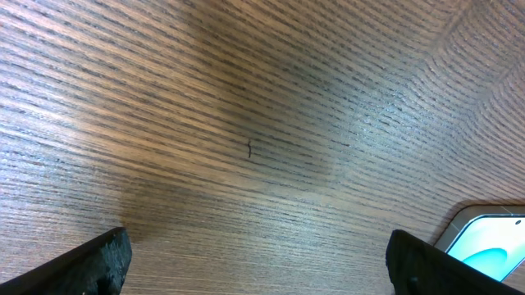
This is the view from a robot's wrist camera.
### Give the horizontal offset in the image from the fingertips to the phone. [inches] Just the number. Count right as positive.
4.8

### Approach-axis distance from fingertips to the phone, please. [inches] Just the number.
1.5

